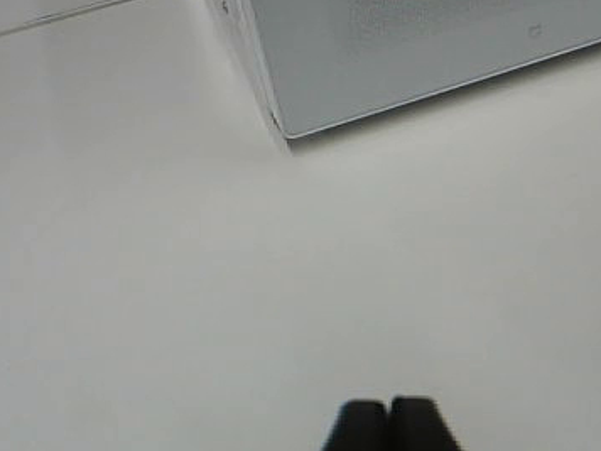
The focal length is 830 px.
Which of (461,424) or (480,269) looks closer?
(461,424)

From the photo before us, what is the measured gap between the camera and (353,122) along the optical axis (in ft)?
1.833

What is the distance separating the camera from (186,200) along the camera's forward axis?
53.8 cm

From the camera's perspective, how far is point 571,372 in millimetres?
401

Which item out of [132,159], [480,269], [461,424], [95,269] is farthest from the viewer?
[132,159]

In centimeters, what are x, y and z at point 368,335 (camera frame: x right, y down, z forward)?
(3.6, 5.8, 44.0)

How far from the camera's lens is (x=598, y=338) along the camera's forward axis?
1.347 feet

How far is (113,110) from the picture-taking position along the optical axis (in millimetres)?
617

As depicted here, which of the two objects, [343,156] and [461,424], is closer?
[461,424]

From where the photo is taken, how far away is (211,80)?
2.042 feet

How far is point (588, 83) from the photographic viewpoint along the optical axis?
0.545 metres

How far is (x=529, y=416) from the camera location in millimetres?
389

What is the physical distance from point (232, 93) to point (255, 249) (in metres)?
0.155

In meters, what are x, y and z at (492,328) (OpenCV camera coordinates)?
(0.100, 0.054, 0.427)

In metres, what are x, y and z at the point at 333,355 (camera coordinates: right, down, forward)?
(0.017, 0.068, 0.435)

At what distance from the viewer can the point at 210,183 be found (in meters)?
0.545

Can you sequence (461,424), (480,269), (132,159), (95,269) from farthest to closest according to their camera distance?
(132,159), (95,269), (480,269), (461,424)

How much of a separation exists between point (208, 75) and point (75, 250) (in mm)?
176

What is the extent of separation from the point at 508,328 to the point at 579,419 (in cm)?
6.2

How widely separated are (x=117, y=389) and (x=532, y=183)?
0.263 metres

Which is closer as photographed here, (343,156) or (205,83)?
(343,156)

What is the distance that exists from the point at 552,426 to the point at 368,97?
242 mm

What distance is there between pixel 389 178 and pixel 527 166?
8.6cm
